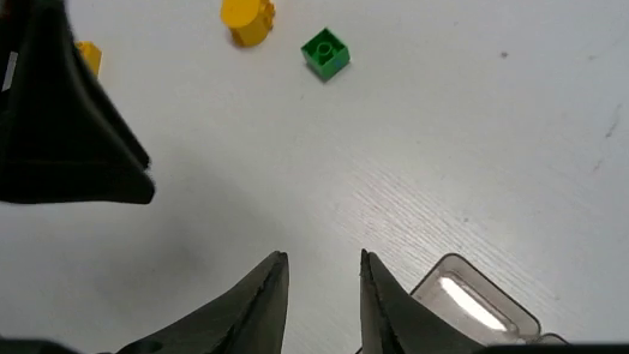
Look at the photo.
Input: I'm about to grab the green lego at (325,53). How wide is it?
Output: 0.036 m
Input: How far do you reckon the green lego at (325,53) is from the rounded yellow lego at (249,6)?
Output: 0.091 m
